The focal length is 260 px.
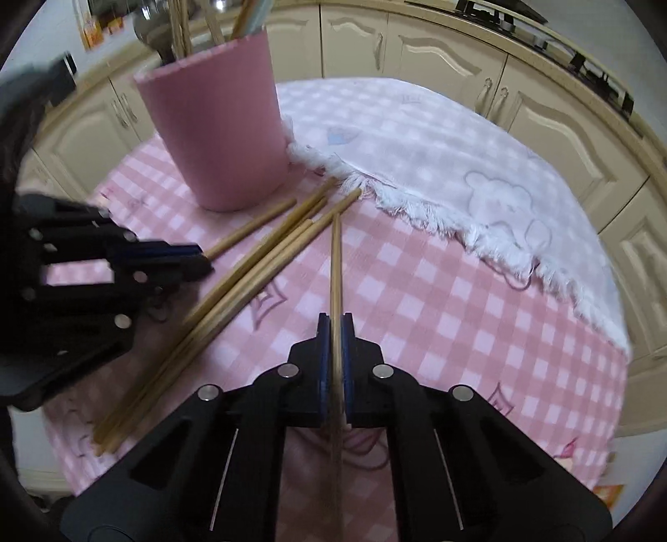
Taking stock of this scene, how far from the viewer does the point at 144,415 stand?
0.098 metres

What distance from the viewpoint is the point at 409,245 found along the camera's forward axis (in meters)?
0.151

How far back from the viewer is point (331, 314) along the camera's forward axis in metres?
0.126

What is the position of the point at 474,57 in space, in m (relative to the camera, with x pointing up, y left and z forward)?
(0.483, -0.335, 0.414)

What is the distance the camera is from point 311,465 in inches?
3.68

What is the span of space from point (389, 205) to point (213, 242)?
0.117m

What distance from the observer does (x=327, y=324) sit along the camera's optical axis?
0.114 m

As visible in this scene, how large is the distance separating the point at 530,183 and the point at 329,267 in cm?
19.6

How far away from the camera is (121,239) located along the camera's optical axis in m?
0.106

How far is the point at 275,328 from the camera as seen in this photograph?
12.9 cm

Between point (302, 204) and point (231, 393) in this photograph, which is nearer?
point (231, 393)

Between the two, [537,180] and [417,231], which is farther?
[537,180]

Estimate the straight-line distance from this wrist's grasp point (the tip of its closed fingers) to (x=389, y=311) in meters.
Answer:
0.029

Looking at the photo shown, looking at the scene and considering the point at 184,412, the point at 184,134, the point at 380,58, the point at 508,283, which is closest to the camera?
the point at 184,412

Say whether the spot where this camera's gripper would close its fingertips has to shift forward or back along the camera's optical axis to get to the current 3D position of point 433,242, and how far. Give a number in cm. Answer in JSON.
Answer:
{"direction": "forward", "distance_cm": 2.2}

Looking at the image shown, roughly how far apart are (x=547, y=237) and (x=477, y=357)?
11.3cm

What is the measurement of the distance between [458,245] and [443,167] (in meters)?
0.070

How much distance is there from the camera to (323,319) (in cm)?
11.6

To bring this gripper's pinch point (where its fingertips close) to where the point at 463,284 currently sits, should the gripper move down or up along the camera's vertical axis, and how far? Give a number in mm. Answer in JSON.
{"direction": "up", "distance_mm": 20}

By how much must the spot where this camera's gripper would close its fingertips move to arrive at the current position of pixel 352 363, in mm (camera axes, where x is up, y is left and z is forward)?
(-2, -5, -43)

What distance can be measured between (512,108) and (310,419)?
67.6 centimetres

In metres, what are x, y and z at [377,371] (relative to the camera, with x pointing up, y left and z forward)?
(-0.038, -0.014, 0.079)

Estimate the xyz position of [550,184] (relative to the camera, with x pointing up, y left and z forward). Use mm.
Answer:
(70, -209, 178)

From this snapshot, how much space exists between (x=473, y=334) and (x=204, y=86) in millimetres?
187

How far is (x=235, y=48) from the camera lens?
0.082 meters

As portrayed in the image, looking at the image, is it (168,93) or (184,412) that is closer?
(184,412)

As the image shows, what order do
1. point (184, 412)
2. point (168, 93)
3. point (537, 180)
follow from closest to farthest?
point (184, 412)
point (168, 93)
point (537, 180)
